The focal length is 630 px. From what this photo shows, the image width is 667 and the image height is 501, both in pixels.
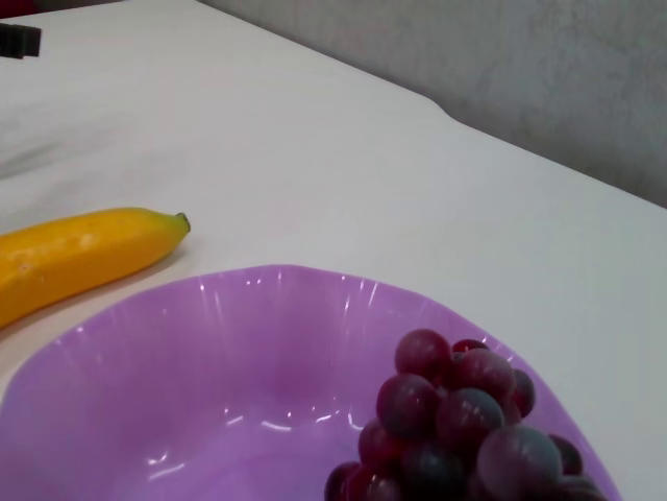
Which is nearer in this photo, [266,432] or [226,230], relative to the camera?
[266,432]

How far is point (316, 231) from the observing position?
43.2 cm

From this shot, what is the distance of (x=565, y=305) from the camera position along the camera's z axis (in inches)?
15.80

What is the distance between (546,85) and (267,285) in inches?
15.33

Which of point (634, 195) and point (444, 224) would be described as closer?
point (444, 224)

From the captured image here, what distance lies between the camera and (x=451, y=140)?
1.932 ft

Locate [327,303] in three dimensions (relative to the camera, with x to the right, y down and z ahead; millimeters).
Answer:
(-6, 24, 300)

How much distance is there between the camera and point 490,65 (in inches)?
23.76

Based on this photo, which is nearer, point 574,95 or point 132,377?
point 132,377

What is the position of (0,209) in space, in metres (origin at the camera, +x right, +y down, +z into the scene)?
(-0.215, -0.027, 0.404)

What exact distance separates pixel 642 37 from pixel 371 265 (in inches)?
11.46

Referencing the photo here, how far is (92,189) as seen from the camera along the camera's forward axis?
1.433 feet

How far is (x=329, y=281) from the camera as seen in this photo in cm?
30.0

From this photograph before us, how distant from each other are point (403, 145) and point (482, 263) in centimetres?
17.8

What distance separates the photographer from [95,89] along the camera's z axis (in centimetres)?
57.8

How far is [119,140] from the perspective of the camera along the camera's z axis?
50.2 cm

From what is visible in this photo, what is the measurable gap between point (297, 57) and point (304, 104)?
134 mm

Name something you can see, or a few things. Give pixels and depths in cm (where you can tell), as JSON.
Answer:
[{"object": "grape", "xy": [459, 416]}, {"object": "banana", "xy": [72, 257], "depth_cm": 32.4}, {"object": "plate", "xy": [207, 366], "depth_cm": 28.5}]
